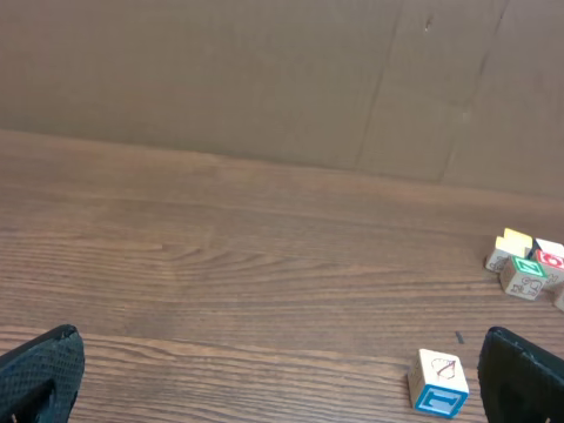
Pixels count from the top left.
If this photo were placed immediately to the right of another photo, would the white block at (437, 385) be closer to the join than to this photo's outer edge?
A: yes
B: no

B

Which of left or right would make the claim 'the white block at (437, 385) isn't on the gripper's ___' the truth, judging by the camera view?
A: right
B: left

B

